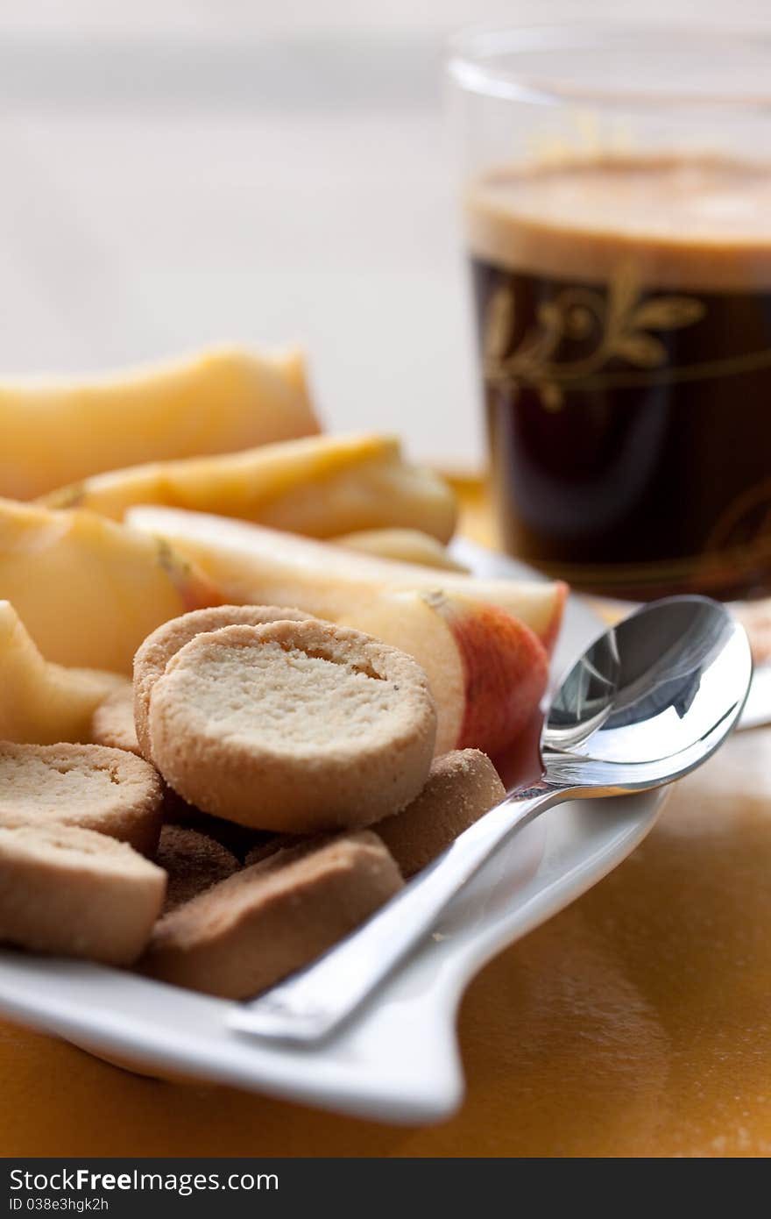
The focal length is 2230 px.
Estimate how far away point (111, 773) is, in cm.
32.2
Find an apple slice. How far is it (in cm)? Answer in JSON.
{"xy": [330, 573], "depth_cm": 38.4}
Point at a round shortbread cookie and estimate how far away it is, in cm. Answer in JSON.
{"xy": [293, 727], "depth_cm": 30.7}
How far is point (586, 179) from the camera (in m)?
0.501
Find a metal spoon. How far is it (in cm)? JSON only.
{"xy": [583, 753], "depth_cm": 35.3}
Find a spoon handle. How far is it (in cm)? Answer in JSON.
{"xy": [385, 933], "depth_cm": 28.9}
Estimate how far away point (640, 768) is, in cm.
34.7
